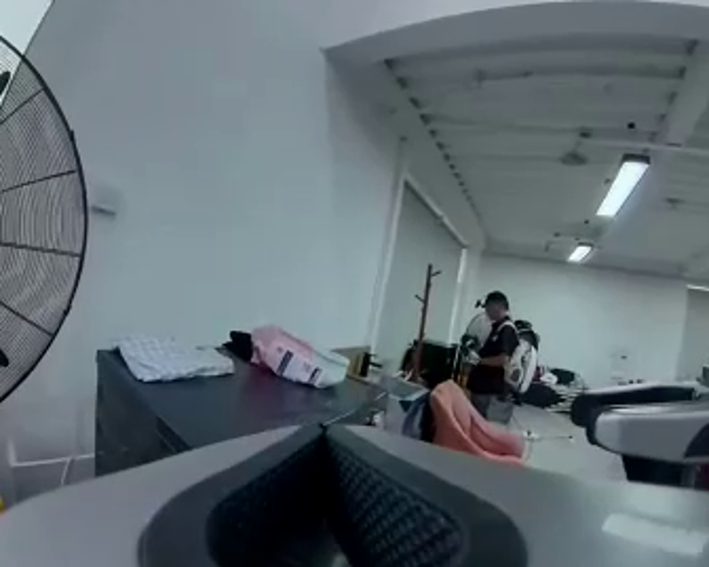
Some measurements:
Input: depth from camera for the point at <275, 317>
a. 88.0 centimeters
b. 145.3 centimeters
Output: b
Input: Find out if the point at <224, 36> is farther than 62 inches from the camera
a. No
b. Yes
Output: a
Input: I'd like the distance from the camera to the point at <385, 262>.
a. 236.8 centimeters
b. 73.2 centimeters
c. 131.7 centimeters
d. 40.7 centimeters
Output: a
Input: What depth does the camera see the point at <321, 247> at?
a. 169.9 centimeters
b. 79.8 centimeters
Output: a
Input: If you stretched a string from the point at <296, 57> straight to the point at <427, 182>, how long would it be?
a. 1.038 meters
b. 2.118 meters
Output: b
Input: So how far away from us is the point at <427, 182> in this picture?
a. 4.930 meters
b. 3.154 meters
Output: b
